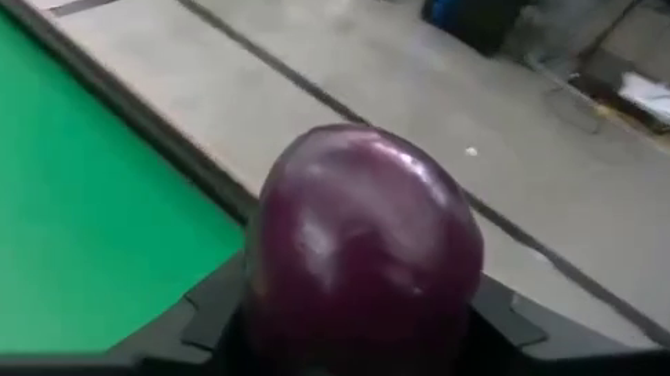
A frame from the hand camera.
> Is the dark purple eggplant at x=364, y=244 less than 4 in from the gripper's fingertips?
Yes.
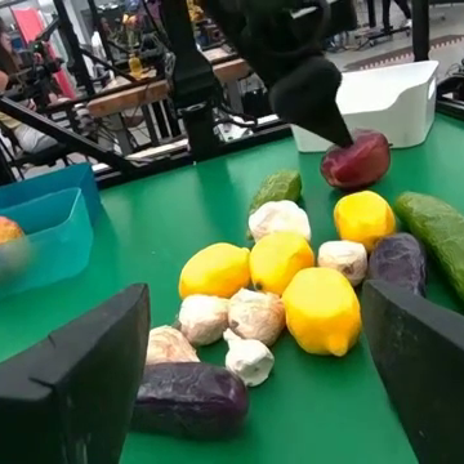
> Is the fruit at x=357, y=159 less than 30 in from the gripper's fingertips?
Yes.
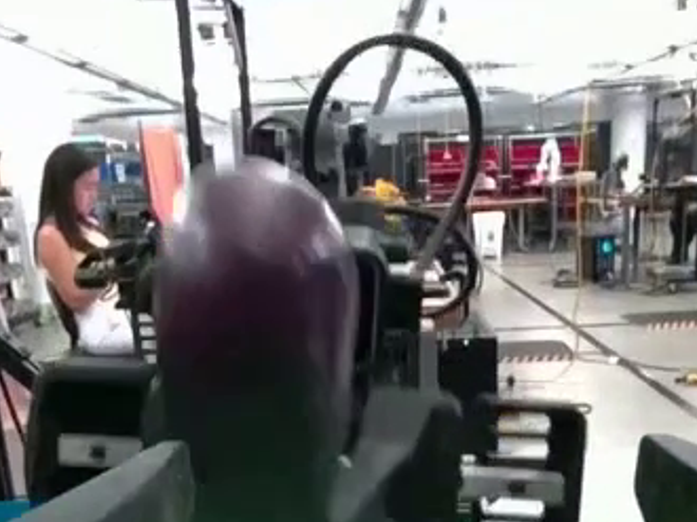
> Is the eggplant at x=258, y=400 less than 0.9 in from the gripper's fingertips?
No.
